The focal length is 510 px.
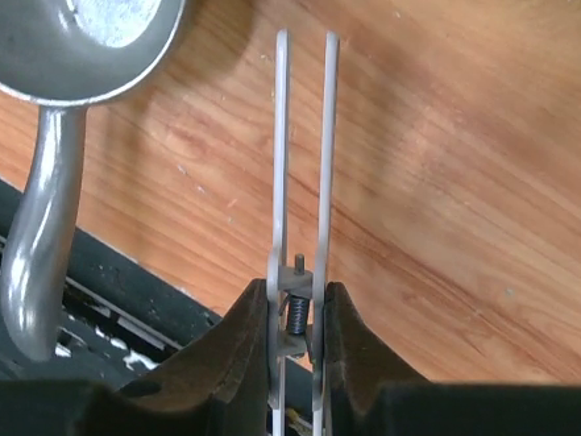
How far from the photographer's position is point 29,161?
212 mm

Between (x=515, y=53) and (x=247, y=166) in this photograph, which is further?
(x=247, y=166)

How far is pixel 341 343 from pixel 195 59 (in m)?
0.13

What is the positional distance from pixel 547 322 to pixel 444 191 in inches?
2.77

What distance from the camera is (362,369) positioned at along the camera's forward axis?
8.4cm

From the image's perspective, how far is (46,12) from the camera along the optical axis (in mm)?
182

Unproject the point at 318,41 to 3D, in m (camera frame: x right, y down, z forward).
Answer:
(0.010, -0.063, 0.183)

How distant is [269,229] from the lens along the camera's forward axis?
0.21m

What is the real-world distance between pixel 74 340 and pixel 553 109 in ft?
0.73

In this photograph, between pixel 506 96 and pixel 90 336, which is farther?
pixel 90 336

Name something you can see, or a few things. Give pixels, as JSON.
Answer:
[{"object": "thin metal spring clip", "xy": [279, 153]}]

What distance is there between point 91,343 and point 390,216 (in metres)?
0.15

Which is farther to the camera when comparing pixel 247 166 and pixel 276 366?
pixel 247 166

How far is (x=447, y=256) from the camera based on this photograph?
199 mm

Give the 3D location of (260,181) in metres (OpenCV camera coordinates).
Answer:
(-0.011, -0.014, 0.201)

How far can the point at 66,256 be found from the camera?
17.9 cm

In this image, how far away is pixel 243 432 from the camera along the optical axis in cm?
8.2

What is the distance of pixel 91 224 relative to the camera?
21.6cm
